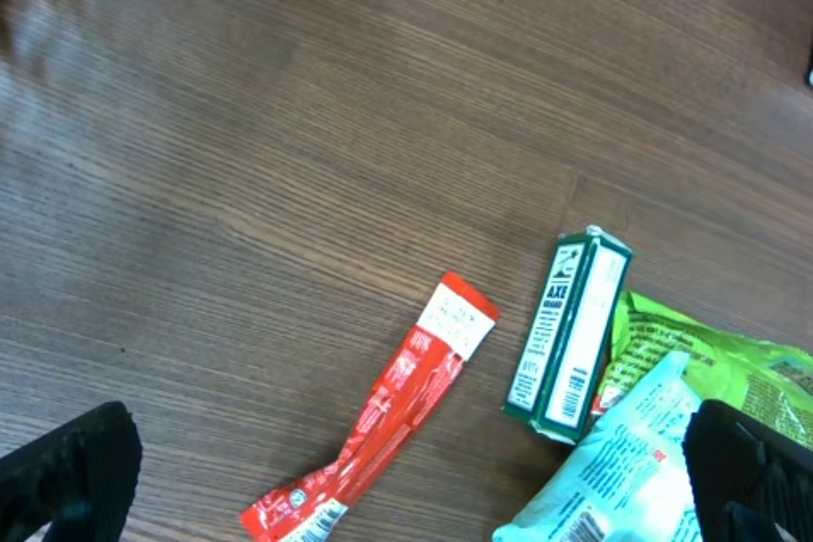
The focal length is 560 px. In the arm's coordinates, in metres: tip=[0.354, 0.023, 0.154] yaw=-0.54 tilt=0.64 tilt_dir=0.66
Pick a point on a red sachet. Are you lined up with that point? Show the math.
Red sachet: at (295, 515)
Spot straight below the gripper: (318, 356)
Offset right in the image ≈ -0.009 m
Offset up in the image ≈ -0.066 m
Image right, in the arm's axes = (cos(yaw), sin(yaw)) = (cos(-0.54), sin(-0.54)) = (0.858, -0.514)
Image up, in the arm's axes = (-sin(yaw), cos(yaw)) = (0.514, 0.858)
Move = offset right · image right + offset up · image up = -0.009 · (0.858, -0.514) + (-0.066) · (0.514, 0.858) = (-0.042, -0.052) m
Target = tip + move = (0.354, 0.023) + (-0.042, -0.052) = (0.312, -0.029) m
Length of the move = √((-0.042)² + (-0.052)²) = 0.067 m
Lined up (within 0.02 m)? 0.067 ≥ 0.02, so no
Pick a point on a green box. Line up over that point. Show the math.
Green box: at (568, 346)
Spot straight below the gripper: (318, 356)
Offset right in the image ≈ 0.109 m
Offset up in the image ≈ 0.006 m
Image right, in the arm's axes = (cos(yaw), sin(yaw)) = (cos(-0.54), sin(-0.54)) = (0.858, -0.514)
Image up, in the arm's axes = (-sin(yaw), cos(yaw)) = (0.514, 0.858)
Move = offset right · image right + offset up · image up = 0.109 · (0.858, -0.514) + 0.006 · (0.514, 0.858) = (0.097, -0.051) m
Target = tip + move = (0.354, 0.023) + (0.097, -0.051) = (0.451, -0.028) m
Length of the move = √(0.097² + (-0.051)²) = 0.110 m
Already lined up (within 0.02 m)? 0.110 ≥ 0.02, so no
